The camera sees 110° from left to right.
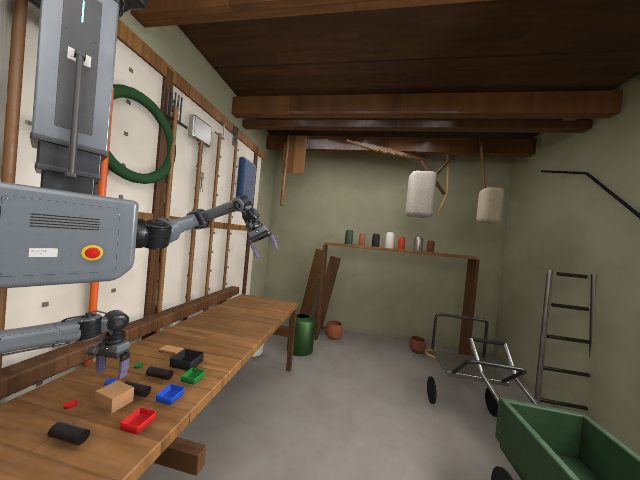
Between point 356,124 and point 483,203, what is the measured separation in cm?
171.7

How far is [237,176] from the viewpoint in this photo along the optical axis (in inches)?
107.44

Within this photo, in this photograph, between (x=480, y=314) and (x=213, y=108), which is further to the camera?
(x=480, y=314)

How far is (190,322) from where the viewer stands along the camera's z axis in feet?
5.98

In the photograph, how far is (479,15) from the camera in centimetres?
155.6

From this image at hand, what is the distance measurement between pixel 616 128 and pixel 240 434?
4.15 m

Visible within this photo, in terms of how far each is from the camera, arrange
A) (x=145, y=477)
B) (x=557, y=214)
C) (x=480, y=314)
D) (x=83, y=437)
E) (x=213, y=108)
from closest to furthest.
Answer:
(x=83, y=437) → (x=145, y=477) → (x=213, y=108) → (x=557, y=214) → (x=480, y=314)

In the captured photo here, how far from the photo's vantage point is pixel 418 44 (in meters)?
1.82

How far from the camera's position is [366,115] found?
96.68 inches

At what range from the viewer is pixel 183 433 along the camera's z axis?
1.70 meters

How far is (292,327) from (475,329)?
2.94m

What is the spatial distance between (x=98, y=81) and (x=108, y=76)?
0.03 metres

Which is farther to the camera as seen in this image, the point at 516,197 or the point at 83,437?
the point at 516,197

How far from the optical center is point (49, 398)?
95.4cm

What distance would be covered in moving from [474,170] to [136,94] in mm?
4164

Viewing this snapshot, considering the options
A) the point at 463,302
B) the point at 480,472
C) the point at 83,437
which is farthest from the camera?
the point at 463,302

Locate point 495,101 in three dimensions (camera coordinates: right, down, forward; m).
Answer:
(1.707, -1.347, 2.202)

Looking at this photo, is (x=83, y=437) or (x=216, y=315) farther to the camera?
(x=216, y=315)

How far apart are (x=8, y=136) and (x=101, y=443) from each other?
4.125ft

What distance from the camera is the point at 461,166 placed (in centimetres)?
358.1

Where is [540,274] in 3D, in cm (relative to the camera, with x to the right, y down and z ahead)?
(267.1, 41.8, 274.1)

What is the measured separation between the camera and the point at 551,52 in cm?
178.6

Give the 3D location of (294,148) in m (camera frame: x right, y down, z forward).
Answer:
(-0.392, -1.408, 3.481)
